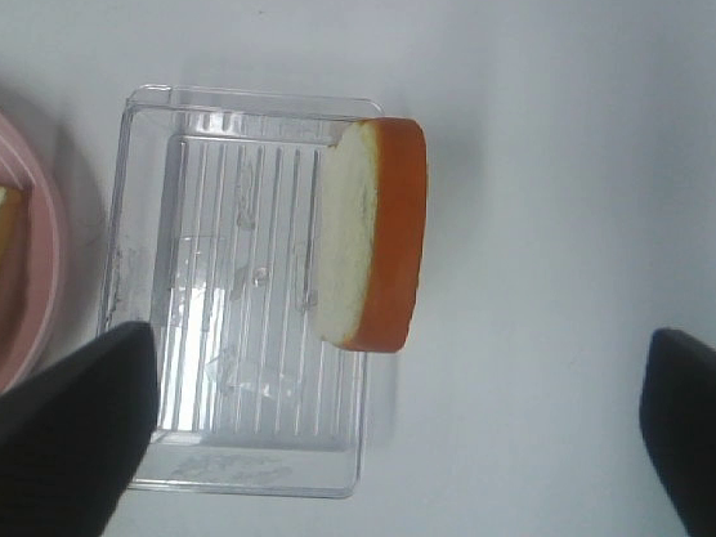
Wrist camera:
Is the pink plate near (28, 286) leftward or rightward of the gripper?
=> left
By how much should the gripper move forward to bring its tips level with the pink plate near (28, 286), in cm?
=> approx. 22.1 centimetres
